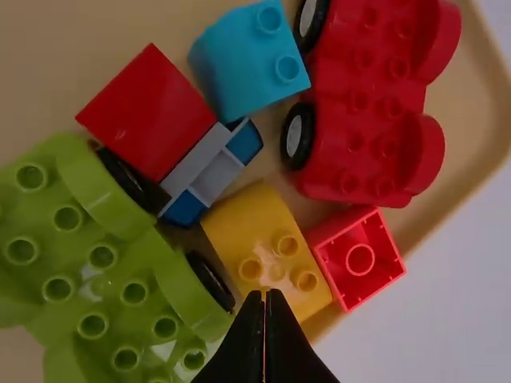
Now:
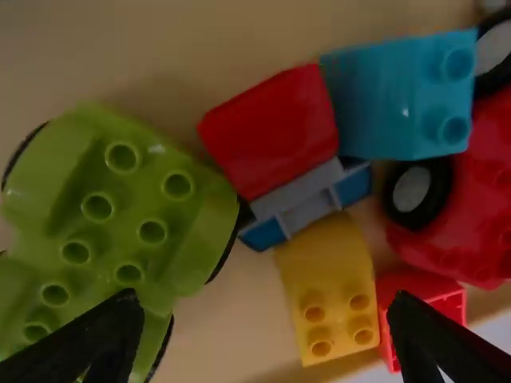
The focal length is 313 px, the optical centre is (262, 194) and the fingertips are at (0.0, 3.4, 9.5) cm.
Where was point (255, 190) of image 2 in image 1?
[160, 171]
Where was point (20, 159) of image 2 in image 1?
out of view
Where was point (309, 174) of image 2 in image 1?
[200, 142]
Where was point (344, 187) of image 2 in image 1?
[236, 145]
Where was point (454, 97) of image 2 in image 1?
[279, 44]
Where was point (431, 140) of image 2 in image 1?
[276, 83]
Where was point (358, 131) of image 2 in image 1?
[226, 97]
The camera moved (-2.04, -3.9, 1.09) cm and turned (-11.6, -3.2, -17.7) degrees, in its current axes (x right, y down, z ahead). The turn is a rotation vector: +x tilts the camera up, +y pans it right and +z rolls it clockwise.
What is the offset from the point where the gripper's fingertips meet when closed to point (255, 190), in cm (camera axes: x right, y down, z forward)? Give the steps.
In image 1: (160, 171)
Lens distortion: small
Without the rotation = (160, 171) rotated by (11.6, 3.2, 17.7) degrees = (197, 79)
Shift in y = 79 - 190 = -111 px
Pixels from centre = 79 - 194 = -115 px
Depth = (focal length × move down - pixels from centre × move ahead) / shift = (313 × (-3.9) - (-115) × 1.09) / (-111) = (-1220.7 - (-125.35)) / (-111) = -1095.35 / (-111) = 9.9 cm
Right of the camera = (x - centre x) × depth / focal length = (255 - 262) × 9.9 / 313 = -0.2 cm
Down from the camera = (y - centre y) × depth / focal length = (190 - 194) × 9.9 / 313 = -0.1 cm
From the fingertips = (right, down, depth) - fingertips = (-0.2, -0.1, 9.9) - (0.0, 3.4, 9.5) = (-0.2, -3.5, 0.4) cm
Between the fingers? no
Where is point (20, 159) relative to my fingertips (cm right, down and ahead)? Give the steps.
In image 1: out of view, so can't triangulate
Depth ≈ 8.1 cm
Right of the camera = (x - centre x) × depth / focal length = (20 - 262) × 8.1 / 313 = -6.3 cm
Down from the camera = (y - centre y) × depth / focal length = (159 - 194) × 8.1 / 313 = -0.9 cm
From the fingertips = (right, down, depth) - fingertips = (-6.3, -0.9, 8.1) - (0.0, 3.4, 9.5) = (-6.3, -4.3, -1.4) cm
Between the fingers? no
